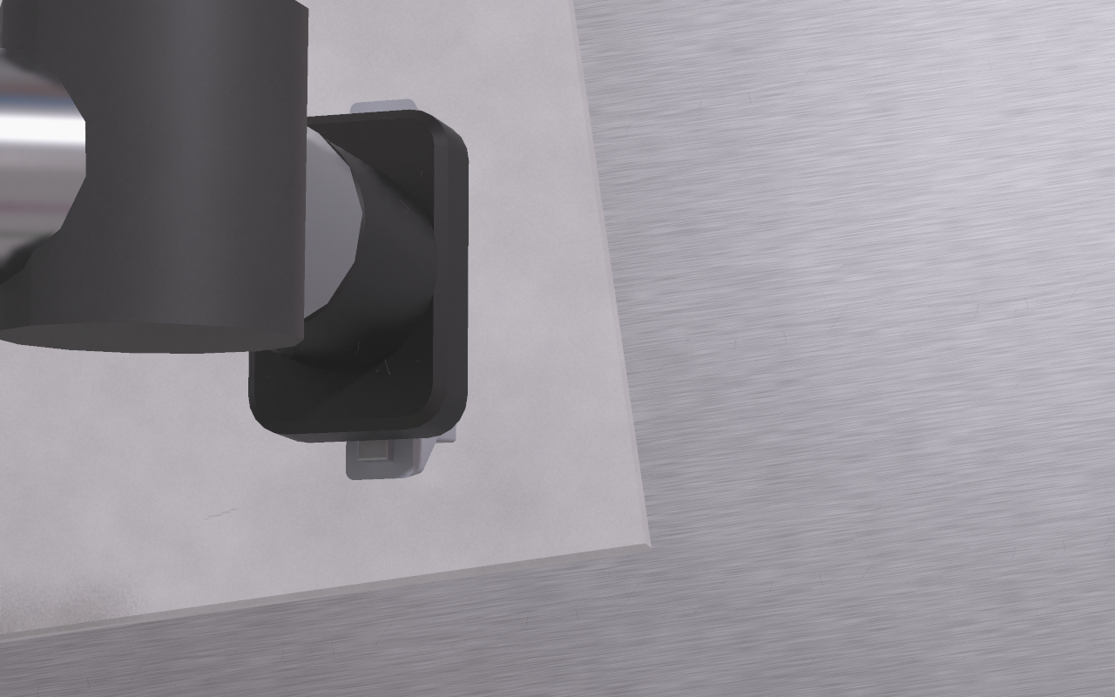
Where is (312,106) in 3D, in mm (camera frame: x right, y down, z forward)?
(-89, -88, 1297)

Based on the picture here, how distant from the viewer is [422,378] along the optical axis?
987mm

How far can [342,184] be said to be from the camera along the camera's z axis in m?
0.92

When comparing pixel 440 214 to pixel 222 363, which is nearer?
pixel 440 214

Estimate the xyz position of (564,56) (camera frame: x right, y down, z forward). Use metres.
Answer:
(0.002, -0.106, 1.298)

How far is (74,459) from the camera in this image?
1284mm

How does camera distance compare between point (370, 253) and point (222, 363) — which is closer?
point (370, 253)

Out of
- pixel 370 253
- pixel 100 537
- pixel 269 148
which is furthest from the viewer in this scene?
pixel 100 537

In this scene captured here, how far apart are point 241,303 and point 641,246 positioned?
4.499 ft

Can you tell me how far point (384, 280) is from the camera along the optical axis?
3.124 ft

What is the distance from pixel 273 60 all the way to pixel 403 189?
0.14 m

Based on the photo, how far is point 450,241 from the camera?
3.270 ft

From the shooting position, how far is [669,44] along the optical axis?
2.22 meters

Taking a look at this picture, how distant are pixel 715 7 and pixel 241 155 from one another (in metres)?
1.40

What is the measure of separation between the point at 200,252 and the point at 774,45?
4.619 ft

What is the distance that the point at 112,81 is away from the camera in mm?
837

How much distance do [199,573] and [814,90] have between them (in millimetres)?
1007

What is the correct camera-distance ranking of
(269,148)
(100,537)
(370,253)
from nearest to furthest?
(269,148), (370,253), (100,537)

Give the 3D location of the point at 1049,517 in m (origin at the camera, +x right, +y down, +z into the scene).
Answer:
(0.301, 0.104, 2.189)

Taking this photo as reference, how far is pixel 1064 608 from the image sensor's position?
7.163ft

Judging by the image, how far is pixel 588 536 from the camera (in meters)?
1.28

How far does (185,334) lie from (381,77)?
45.0cm
